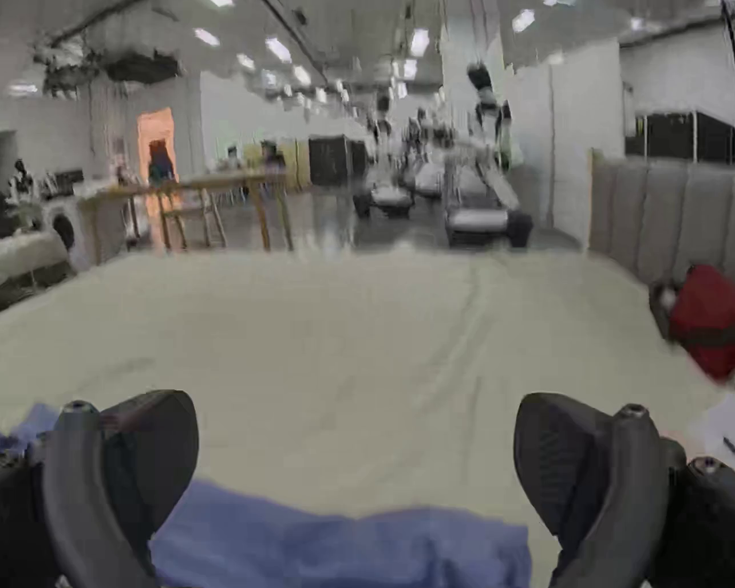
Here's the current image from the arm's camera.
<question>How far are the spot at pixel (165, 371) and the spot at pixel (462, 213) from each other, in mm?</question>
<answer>2400</answer>
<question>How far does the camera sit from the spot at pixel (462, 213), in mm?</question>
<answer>2473</answer>
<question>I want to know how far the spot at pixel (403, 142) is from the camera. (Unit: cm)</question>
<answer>354.7</answer>
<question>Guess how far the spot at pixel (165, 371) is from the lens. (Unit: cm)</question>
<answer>50.1</answer>
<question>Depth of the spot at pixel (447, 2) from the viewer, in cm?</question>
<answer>410.2</answer>
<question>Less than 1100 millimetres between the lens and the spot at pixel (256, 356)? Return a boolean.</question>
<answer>true</answer>
